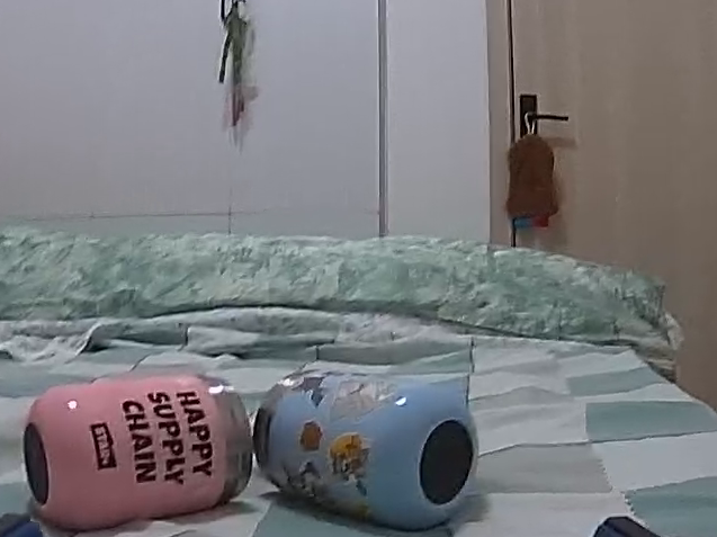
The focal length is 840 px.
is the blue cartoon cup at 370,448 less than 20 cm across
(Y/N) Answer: Y.
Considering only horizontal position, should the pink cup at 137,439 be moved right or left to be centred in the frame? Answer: right
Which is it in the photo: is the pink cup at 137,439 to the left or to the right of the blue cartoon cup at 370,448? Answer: left
